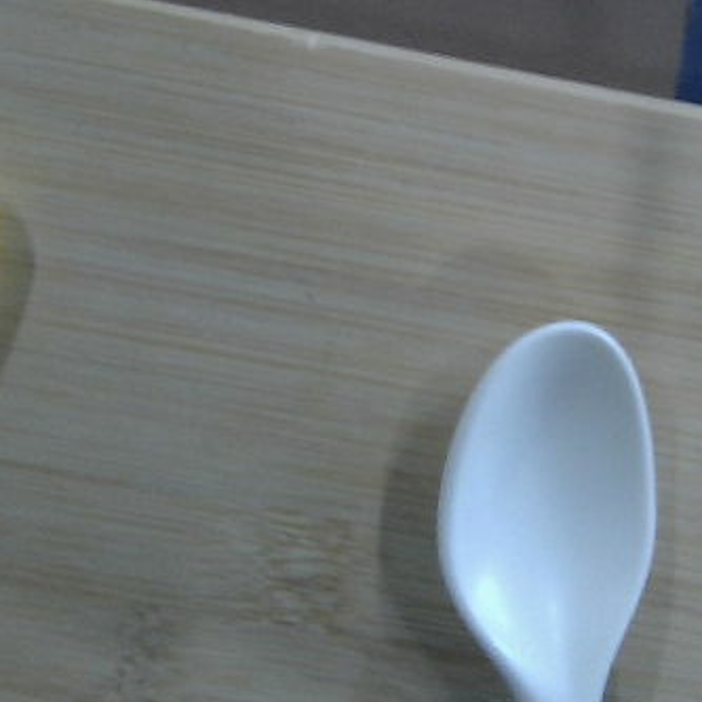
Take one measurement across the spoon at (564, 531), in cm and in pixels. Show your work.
Real span ≈ 3.1 cm
Edge pixels: (439, 531), (654, 531)
Span in the image = 654 − 439 = 215 px
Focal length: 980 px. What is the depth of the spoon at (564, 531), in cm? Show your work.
Depth = focal length × real span / span in the image = 980 × 3.1 / 215 = 14.1 cm
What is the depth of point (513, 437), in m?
0.14
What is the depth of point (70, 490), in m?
0.15
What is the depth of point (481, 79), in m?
0.15
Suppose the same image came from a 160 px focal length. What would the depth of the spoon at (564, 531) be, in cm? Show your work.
Depth = focal length × real span / span in the image = 160 × 3.1 / 215 = 2.3 cm
